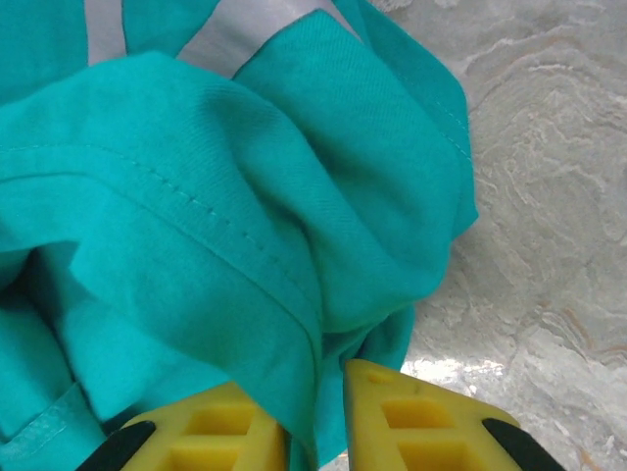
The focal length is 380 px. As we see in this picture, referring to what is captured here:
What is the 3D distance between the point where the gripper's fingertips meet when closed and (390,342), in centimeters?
3.2

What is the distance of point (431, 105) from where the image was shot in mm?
108

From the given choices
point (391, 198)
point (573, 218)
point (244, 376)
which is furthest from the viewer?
point (573, 218)

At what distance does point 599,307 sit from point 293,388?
0.10 metres

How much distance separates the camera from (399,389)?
7.5 centimetres

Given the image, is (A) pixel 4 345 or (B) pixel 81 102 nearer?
(B) pixel 81 102

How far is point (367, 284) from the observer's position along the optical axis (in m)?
0.08

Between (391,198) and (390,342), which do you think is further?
(390,342)

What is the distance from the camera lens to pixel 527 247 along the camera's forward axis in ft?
0.39

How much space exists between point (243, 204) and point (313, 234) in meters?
0.02

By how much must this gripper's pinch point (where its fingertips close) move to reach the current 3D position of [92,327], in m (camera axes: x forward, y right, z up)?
(0.009, -0.061, 0.011)

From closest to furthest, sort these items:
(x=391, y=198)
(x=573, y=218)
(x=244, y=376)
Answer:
1. (x=244, y=376)
2. (x=391, y=198)
3. (x=573, y=218)

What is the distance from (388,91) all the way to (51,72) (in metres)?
0.11

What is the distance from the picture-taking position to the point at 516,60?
0.374ft

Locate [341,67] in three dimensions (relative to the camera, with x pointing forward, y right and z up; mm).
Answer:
(86, 6, 38)

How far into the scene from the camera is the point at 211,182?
2.37 inches

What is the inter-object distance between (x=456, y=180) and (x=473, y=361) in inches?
2.64

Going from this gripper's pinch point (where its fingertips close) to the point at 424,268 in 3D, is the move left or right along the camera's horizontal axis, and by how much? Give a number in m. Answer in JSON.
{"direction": "right", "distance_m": 0.025}

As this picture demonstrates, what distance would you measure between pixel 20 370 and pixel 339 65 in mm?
114

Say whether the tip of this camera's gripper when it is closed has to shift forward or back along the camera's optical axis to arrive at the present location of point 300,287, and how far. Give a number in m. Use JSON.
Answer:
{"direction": "back", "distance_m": 0.025}

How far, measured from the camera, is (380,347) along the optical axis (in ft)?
0.38

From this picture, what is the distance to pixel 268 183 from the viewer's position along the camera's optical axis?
70mm

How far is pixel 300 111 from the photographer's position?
8.8 centimetres

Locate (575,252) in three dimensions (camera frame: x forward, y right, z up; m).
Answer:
(0.116, 0.080, -0.005)

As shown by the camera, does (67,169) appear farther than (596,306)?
No

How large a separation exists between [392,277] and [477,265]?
5.6cm

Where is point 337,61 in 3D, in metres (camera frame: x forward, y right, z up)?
(0.087, 0.005, 0.040)
